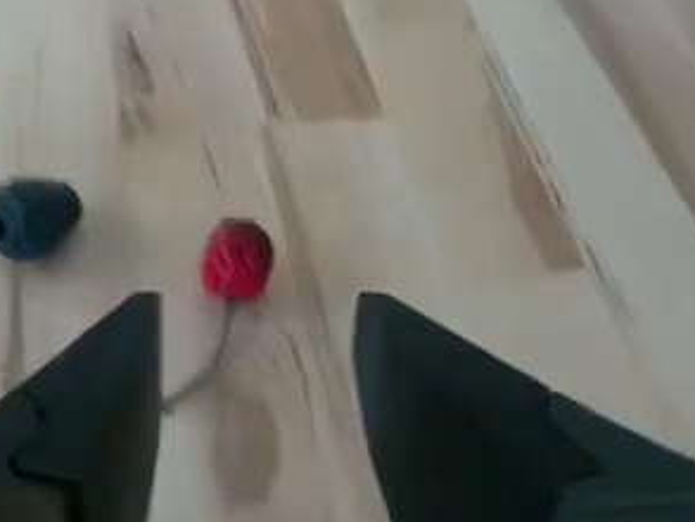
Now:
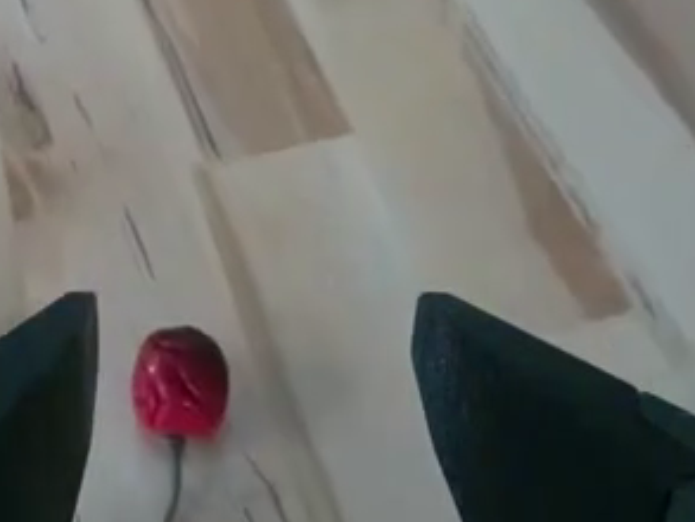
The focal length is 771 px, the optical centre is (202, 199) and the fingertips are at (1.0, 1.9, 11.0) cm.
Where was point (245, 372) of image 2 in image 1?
[283, 267]
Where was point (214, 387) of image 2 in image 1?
[262, 268]
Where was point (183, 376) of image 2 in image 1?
[243, 253]
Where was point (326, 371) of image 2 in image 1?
[343, 273]
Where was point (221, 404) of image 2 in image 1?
[267, 276]
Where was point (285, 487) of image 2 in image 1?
[304, 346]
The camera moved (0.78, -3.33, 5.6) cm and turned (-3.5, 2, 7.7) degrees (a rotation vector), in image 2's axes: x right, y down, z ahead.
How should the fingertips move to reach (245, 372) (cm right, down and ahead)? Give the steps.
Same point in image 1: (283, 267)
Lens distortion: small
With the camera's turn undone = (283, 267) rotated by (3.5, -2, -7.7) degrees = (261, 210)
Disparity in y = 210 - 372 = -162 px
Pixels from centre = 210 - 199 = 11 px
Depth = (focal length · move down - pixels from centre · move ahead) / disparity = (771 · (-3.33) - 11 · 5.6) / (-162) = (-2567.43 - 61.6) / (-162) = -2629.03 / (-162) = 16.2 cm
Right of the camera = (x - centre x) · depth / focal length = (245 - 202) · 16.2 / 771 = 0.9 cm
Down from the camera = (y - centre y) · depth / focal length = (372 - 199) · 16.2 / 771 = 3.6 cm
From the fingertips = (right, down, depth) - fingertips = (0.9, 3.6, 16.2) - (1.0, 1.9, 11.0) = (-0.1, 1.7, 5.2) cm
Would the fingertips close on that exact spot? no
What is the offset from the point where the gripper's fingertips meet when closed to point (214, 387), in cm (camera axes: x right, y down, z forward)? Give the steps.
Same point in image 1: (262, 268)
Lens distortion: small
With the camera's turn undone = (262, 268) rotated by (3.5, -2, -7.7) degrees = (240, 214)
Disparity in y = 214 - 387 = -173 px
Pixels from centre = 214 - 199 = 15 px
Depth = (focal length · move down - pixels from centre · move ahead) / disparity = (771 · (-3.33) - 15 · 5.6) / (-173) = (-2567.43 - 84) / (-173) = -2651.43 / (-173) = 15.3 cm
Right of the camera = (x - centre x) · depth / focal length = (214 - 202) · 15.3 / 771 = 0.2 cm
Down from the camera = (y - centre y) · depth / focal length = (387 - 199) · 15.3 / 771 = 3.7 cm
From the fingertips = (right, down, depth) - fingertips = (0.2, 3.7, 15.3) - (1.0, 1.9, 11.0) = (-0.8, 1.8, 4.3) cm
Would the fingertips close on that exact spot? no
